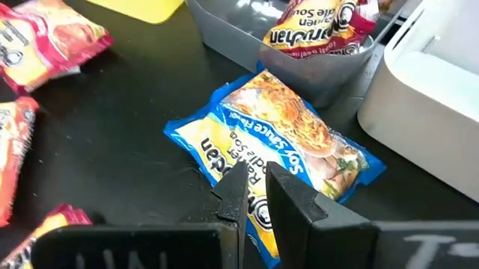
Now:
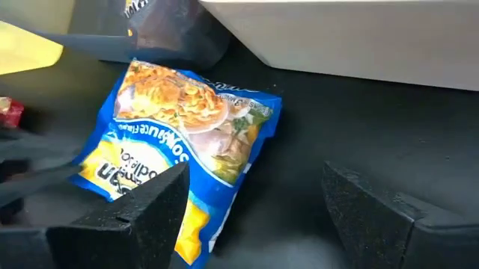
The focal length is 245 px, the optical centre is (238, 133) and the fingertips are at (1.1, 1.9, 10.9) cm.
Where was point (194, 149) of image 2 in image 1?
[307, 166]
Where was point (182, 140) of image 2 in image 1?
[299, 155]
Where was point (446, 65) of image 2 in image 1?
out of view
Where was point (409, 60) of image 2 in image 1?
out of view
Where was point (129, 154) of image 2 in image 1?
[241, 142]
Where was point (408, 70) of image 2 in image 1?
out of view
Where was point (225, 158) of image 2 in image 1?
[329, 184]
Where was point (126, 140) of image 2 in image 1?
[238, 129]
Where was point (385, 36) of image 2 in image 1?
out of view
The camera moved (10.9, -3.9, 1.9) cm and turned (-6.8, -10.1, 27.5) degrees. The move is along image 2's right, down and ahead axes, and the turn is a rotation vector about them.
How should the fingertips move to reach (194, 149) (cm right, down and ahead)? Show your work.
Same point in image 1: (307, 166)
Lens distortion: small
With the camera's turn undone = (307, 166) rotated by (6.8, 10.1, -27.5) degrees = (356, 90)
Disparity in x = 356 - 194 = 162 px
Pixels from centre = 356 - 238 = 118 px
Depth = (focal length * move right - pixels from centre * move ahead) / disparity = (245 * 10.9 - 118 * 1.9) / 162 = (2670.5 - 224.2) / 162 = 2446.3 / 162 = 15.1 cm
Right of the camera = (x - centre x) * depth / focal length = (194 - 238) * 15.1 / 245 = -2.7 cm
Down from the camera = (y - centre y) * depth / focal length = (149 - 133) * 15.1 / 245 = 1.0 cm
Offset = (right, down, depth) - fingertips = (-2.7, 1.0, 15.1) - (1.1, 1.9, 10.9) = (-3.8, -0.9, 4.2) cm
Between the fingers? no
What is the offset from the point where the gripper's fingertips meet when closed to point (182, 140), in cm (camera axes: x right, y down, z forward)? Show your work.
Same point in image 1: (299, 155)
Lens distortion: small
With the camera's turn undone = (299, 155) rotated by (6.8, 10.1, -27.5) degrees = (343, 84)
Disparity in x = 343 - 182 = 161 px
Pixels from centre = 343 - 238 = 105 px
Depth = (focal length * move right - pixels from centre * move ahead) / disparity = (245 * 10.9 - 105 * 1.9) / 161 = (2670.5 - 199.5) / 161 = 2471 / 161 = 15.3 cm
Right of the camera = (x - centre x) * depth / focal length = (182 - 238) * 15.3 / 245 = -3.5 cm
Down from the camera = (y - centre y) * depth / focal length = (140 - 133) * 15.3 / 245 = 0.4 cm
Offset = (right, down, depth) - fingertips = (-3.5, 0.4, 15.3) - (1.1, 1.9, 10.9) = (-4.6, -1.5, 4.4) cm
Between the fingers? no
